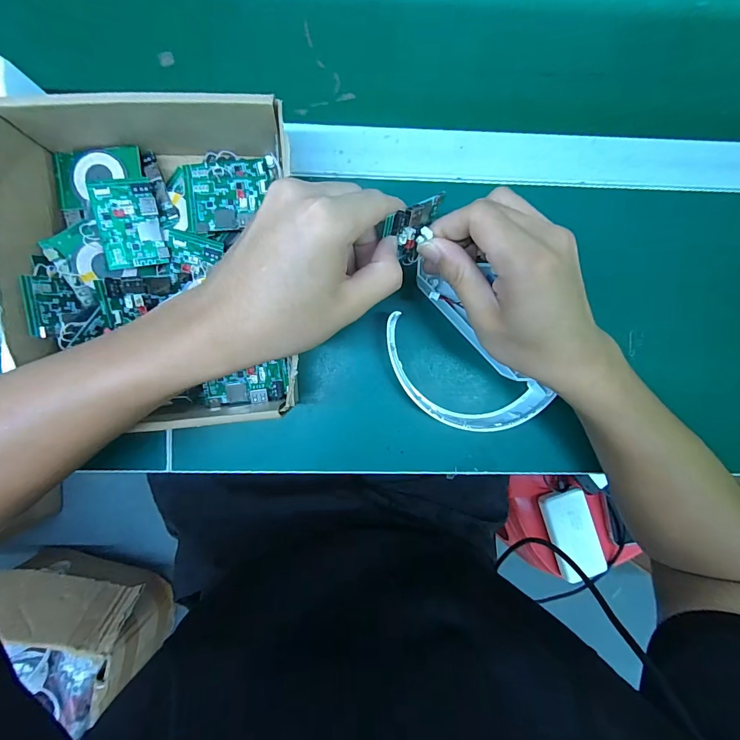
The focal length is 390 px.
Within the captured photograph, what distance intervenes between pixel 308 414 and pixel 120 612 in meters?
0.792

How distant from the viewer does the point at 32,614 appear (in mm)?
724

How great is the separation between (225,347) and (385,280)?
0.097m

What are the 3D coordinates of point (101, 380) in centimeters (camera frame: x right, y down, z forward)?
(-13.6, 0.5, 19.7)

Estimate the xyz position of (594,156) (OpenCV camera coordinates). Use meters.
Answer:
(0.191, -0.181, 0.331)

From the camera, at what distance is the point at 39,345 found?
0.864 feet

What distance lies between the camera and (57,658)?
2.505 feet

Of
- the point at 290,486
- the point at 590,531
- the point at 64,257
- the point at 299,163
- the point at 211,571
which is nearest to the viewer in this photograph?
the point at 64,257

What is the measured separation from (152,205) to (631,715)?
1.471ft

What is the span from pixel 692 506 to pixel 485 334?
0.670ft

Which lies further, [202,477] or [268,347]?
[202,477]

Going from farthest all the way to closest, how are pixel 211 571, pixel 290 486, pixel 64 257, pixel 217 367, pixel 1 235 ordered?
pixel 290 486
pixel 211 571
pixel 64 257
pixel 1 235
pixel 217 367

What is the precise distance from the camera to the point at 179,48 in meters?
0.843

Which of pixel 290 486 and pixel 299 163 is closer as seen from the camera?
pixel 299 163

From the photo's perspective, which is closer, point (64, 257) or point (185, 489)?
point (64, 257)

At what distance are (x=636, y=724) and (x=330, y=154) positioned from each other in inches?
16.95

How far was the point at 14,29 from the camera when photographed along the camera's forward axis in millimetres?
650

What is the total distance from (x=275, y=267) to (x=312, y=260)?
0.019m

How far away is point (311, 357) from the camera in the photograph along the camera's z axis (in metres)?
0.326

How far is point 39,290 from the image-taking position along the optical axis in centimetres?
26.5

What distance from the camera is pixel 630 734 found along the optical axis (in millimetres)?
209

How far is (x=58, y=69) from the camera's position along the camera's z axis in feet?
2.422

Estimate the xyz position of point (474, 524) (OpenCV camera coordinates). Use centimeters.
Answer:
(13.5, 19.9, 50.2)
